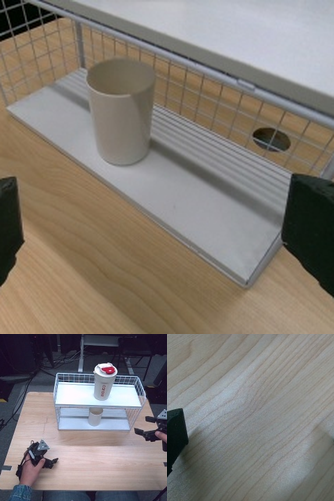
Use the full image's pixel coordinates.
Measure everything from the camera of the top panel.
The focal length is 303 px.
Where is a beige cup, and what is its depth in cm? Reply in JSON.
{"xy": [121, 109], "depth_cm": 28.9}
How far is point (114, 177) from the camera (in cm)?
34.7
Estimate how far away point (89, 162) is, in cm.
36.4
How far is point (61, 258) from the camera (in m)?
0.30
